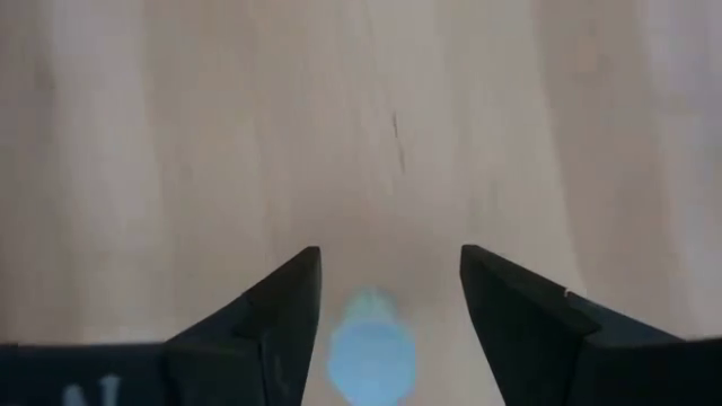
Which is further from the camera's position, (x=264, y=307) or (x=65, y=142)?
(x=65, y=142)

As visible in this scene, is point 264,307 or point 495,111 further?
point 495,111

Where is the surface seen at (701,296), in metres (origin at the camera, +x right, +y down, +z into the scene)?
(0.157, 0.045, 0.167)

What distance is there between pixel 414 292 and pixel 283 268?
96mm

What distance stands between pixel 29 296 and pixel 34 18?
0.445 feet

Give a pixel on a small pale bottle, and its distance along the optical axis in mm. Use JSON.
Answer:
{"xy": [369, 347], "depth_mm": 107}

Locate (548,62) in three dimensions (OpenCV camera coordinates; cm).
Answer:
(9.0, -6.6, 17.4)

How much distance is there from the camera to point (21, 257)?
0.17m

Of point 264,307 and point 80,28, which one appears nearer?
point 264,307

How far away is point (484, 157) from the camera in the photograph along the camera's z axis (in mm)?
172

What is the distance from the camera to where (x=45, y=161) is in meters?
0.17

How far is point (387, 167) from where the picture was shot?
0.17 metres

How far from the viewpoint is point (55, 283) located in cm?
17.1

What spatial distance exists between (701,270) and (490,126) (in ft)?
0.39

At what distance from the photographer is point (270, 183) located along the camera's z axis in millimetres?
173

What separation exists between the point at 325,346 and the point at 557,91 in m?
0.16

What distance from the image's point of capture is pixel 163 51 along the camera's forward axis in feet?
0.58

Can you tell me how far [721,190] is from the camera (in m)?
0.17
